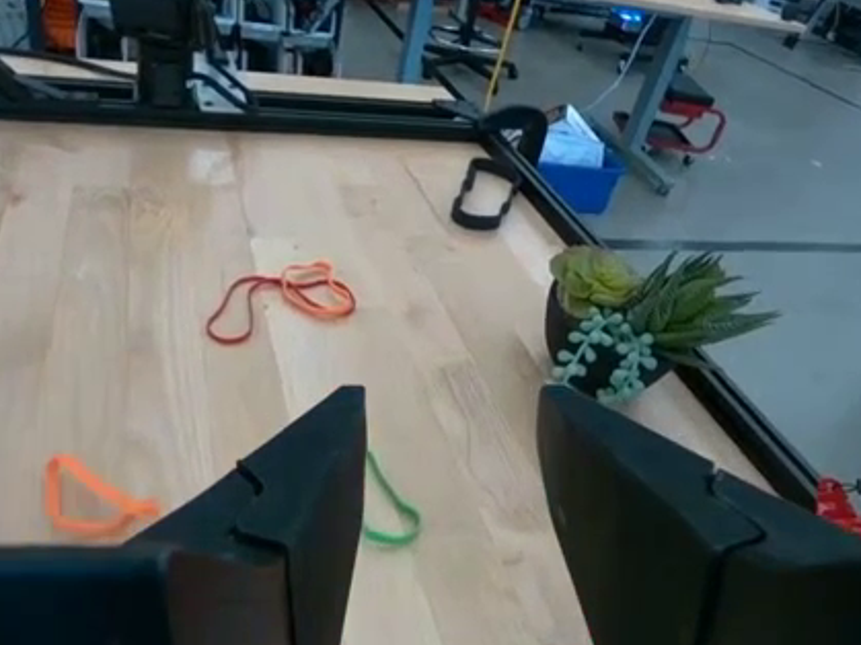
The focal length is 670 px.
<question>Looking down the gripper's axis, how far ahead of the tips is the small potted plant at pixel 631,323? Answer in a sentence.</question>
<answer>The forward distance from the fingertips along the gripper's axis to the small potted plant at pixel 631,323 is 0.292 m.</answer>
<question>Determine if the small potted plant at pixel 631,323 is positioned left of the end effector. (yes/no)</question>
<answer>no</answer>
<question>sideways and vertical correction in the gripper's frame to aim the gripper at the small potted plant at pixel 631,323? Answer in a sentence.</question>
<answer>To center the small potted plant at pixel 631,323 on the tool axis, the gripper moves 0.144 m to the right and 0.107 m down.</answer>
